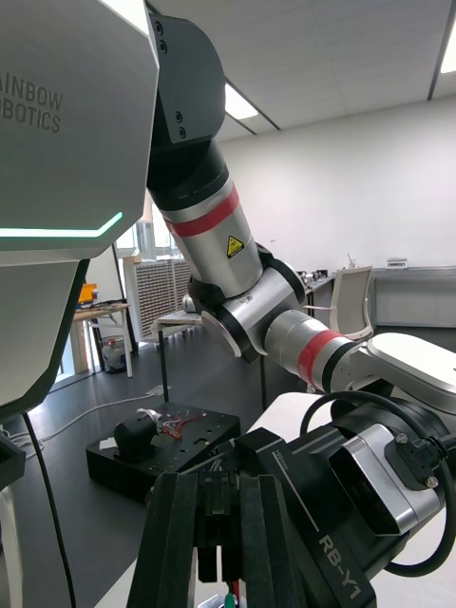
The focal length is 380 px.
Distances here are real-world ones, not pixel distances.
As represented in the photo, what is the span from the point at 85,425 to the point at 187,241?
8.439 feet

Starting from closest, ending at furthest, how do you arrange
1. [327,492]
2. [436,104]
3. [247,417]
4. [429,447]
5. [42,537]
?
1. [429,447]
2. [327,492]
3. [42,537]
4. [247,417]
5. [436,104]

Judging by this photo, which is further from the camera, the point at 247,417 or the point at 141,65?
the point at 247,417

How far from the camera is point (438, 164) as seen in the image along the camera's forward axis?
4.25 meters

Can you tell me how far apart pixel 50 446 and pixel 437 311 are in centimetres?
429.8

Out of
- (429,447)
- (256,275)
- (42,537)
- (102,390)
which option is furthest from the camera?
(102,390)

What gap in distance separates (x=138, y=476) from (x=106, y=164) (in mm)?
1787

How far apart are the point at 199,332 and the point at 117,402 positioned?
6.920 ft

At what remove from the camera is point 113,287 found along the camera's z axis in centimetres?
436.4

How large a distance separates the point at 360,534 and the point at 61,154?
253mm

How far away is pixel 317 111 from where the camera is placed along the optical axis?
4405mm

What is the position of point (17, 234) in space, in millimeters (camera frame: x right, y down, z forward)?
(-97, -34, 175)

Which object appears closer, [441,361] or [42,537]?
[441,361]

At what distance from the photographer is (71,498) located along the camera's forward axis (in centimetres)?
183.0

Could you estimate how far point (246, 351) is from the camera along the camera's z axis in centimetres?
45.8

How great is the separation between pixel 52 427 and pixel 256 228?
3.67m

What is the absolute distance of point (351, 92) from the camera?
393.3 centimetres

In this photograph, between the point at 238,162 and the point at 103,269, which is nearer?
the point at 103,269

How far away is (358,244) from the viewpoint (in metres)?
4.72

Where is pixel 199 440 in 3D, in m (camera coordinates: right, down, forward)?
(-0.123, 0.702, 1.935)

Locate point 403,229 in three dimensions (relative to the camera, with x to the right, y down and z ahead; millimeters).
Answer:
(2181, -916, 4487)

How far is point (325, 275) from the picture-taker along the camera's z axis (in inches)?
188.57

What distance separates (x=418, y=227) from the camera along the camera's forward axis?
441.9 cm
